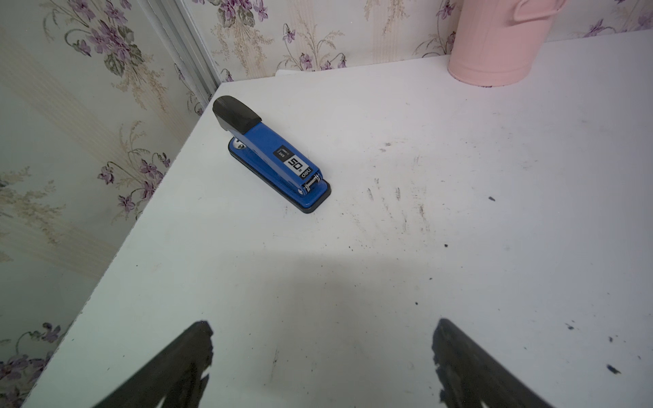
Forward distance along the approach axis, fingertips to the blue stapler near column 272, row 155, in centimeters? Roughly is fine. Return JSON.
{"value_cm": 14}

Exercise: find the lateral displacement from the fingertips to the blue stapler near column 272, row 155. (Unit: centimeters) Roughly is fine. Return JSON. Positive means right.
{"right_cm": -5}

